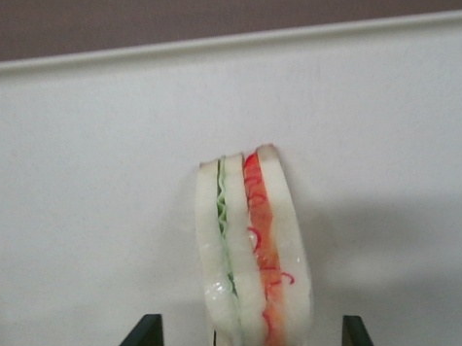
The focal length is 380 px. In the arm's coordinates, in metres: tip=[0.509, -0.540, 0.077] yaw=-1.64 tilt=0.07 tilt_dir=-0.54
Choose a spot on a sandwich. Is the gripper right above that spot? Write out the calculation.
Sandwich: pixel (256, 279)
Where the gripper would land: (254, 327)
Gap right in the picture ≈ 0.001 m
Gap up in the picture ≈ 0.019 m
Picture right, in the arm's axes = (cos(yaw), sin(yaw)) = (cos(-1.64), sin(-1.64)) = (-0.069, -0.998)
Picture up, in the arm's axes = (-sin(yaw), cos(yaw)) = (0.998, -0.069)
Move = gap right * picture right + gap up * picture up = 0.001 * (-0.069, -0.998) + 0.019 * (0.998, -0.069) = (0.019, -0.002) m
New position = tip + move = (0.509, -0.540) + (0.019, -0.002) = (0.528, -0.542) m
Length of the move = sqrt(0.019^2 + (-0.002)^2) = 0.019 m
Lined up (within 0.02 m)? 0.019 < 0.02, so yes
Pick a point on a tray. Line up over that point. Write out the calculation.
Tray: pixel (436, 143)
Where the gripper would land: (254, 327)
Gap right in the picture ≈ 0.109 m
Gap up in the picture ≈ 0.082 m
Picture right, in the arm's axes = (cos(yaw), sin(yaw)) = (cos(-1.64), sin(-1.64)) = (-0.069, -0.998)
Picture up, in the arm's axes = (-sin(yaw), cos(yaw)) = (0.998, -0.069)
Move = gap right * picture right + gap up * picture up = 0.109 * (-0.069, -0.998) + 0.082 * (0.998, -0.069) = (0.074, -0.114) m
New position = tip + move = (0.509, -0.540) + (0.074, -0.114) = (0.583, -0.654) m
Length of the move = sqrt(0.074^2 + (-0.114)^2) = 0.136 m
Lined up before moving (within 0.02 m)? 0.136 >= 0.02, so no
